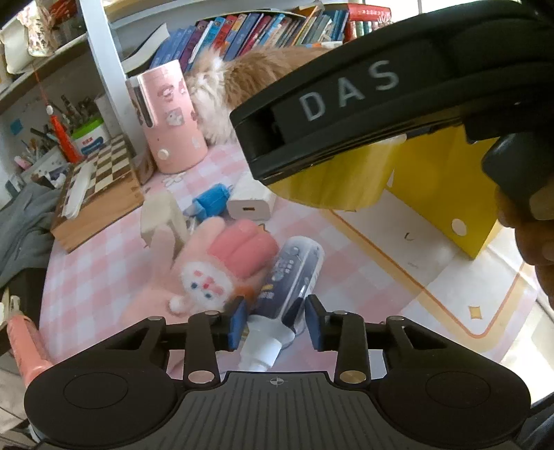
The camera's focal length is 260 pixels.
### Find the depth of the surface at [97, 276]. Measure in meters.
about 0.237 m

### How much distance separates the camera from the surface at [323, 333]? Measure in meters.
about 0.095 m

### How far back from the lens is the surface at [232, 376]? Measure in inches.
about 2.4 in

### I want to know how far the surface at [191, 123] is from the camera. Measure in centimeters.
about 32.8 cm

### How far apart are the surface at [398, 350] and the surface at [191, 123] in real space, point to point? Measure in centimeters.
about 36.4 cm

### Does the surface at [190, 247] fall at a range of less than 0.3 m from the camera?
yes

